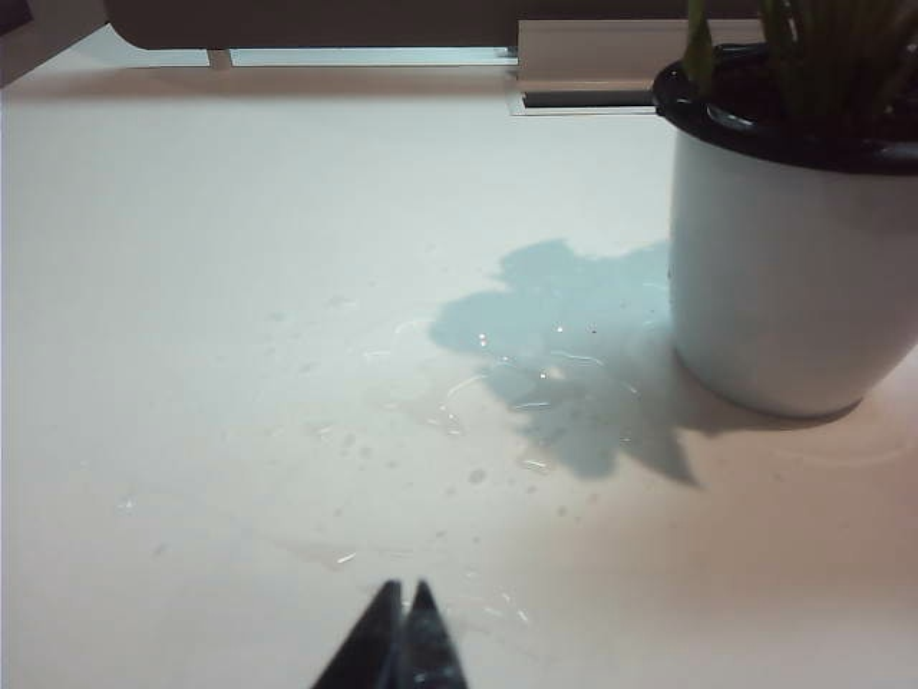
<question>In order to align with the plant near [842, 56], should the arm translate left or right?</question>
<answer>Right.</answer>
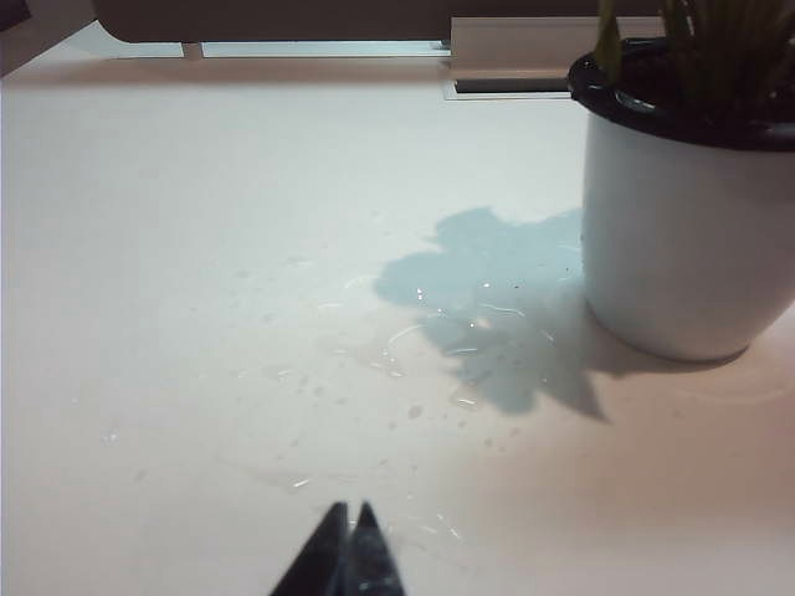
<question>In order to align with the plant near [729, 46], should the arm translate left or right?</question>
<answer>Right.</answer>
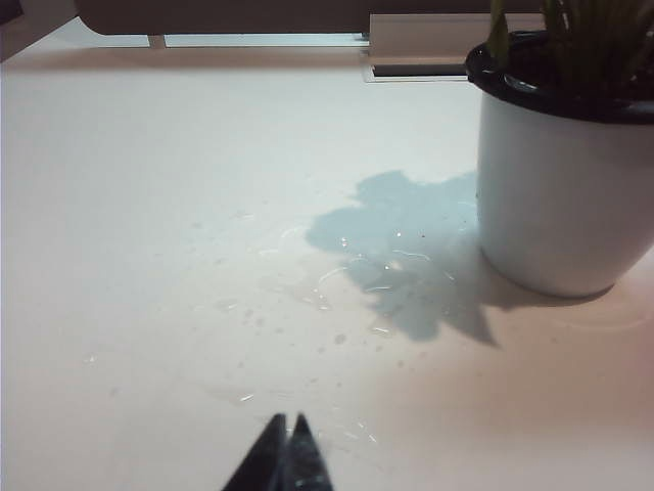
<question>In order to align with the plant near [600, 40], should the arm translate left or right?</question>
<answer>Right.</answer>
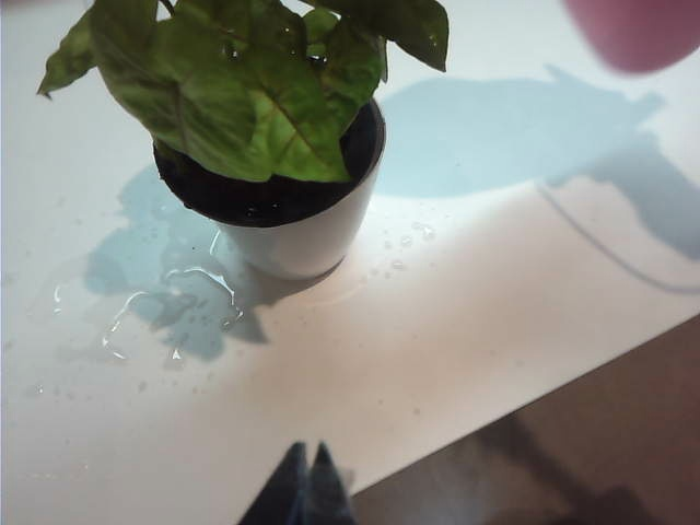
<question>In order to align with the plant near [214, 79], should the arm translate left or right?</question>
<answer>Left.</answer>
